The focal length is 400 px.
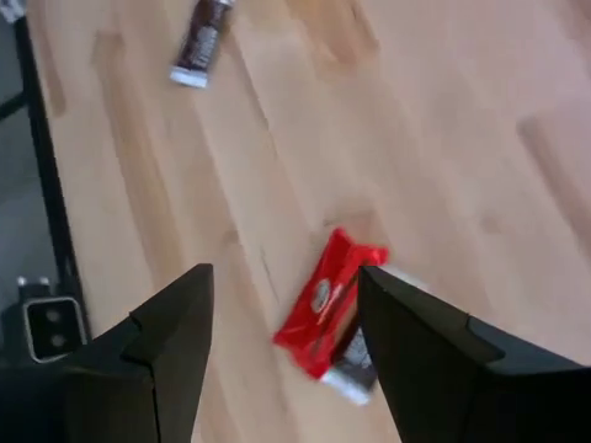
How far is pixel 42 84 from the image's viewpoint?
34.7 cm

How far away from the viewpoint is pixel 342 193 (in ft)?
0.844

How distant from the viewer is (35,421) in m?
0.032

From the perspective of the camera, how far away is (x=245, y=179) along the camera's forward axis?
0.908 ft

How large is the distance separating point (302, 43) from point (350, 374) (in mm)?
219

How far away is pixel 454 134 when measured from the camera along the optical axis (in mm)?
244

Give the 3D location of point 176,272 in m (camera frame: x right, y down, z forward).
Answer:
(-0.086, 0.037, 0.282)

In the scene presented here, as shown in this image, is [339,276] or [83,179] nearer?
[339,276]

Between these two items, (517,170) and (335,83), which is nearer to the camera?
(517,170)

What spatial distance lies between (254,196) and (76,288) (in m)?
0.163

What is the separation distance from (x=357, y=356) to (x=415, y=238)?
7.6 centimetres

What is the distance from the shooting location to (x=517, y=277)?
0.225 meters

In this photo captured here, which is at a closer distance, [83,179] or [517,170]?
[517,170]

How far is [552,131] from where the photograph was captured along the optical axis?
0.230 m

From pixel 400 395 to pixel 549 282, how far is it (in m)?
0.174

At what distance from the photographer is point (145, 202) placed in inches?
11.71

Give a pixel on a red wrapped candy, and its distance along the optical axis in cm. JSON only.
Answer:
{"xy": [330, 305], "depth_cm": 23.0}

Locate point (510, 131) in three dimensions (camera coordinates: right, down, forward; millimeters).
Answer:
(120, -51, 236)
